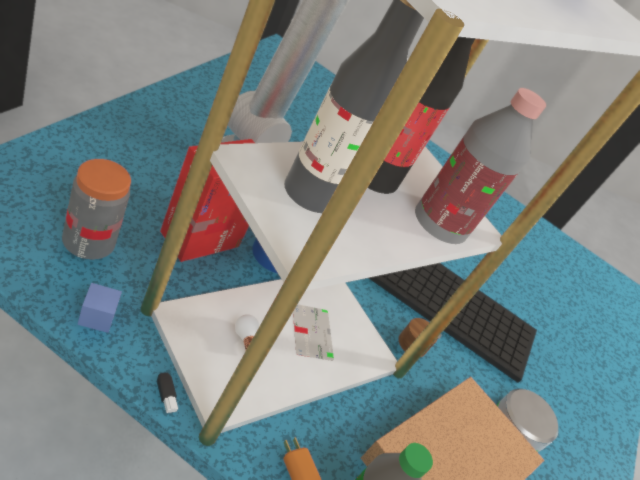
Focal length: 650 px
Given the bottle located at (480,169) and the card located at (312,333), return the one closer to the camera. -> the bottle
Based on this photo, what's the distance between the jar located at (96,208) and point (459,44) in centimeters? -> approximately 45.0 cm
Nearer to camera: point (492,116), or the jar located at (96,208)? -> point (492,116)
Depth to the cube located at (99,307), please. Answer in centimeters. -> approximately 74.9 cm
